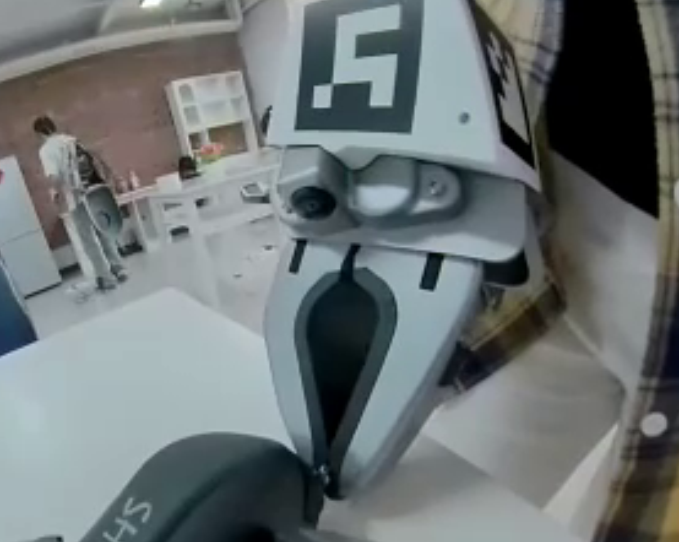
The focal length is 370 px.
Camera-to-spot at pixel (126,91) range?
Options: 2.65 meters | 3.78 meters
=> 3.78 meters
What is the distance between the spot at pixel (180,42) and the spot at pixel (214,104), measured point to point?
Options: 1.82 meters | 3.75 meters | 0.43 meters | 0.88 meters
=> 0.88 meters
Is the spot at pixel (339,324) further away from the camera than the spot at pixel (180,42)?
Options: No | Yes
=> No
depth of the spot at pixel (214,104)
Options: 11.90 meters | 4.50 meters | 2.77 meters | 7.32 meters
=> 4.50 meters
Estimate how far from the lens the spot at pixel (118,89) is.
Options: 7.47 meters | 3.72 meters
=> 3.72 meters
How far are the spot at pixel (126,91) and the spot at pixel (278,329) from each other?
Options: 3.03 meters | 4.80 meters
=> 4.80 meters
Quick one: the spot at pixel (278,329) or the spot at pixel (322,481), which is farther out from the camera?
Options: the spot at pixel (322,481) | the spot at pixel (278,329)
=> the spot at pixel (278,329)
